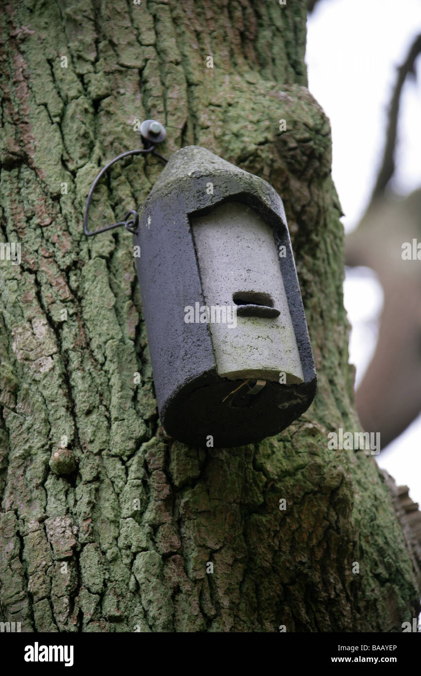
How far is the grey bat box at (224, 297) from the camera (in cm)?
296.3
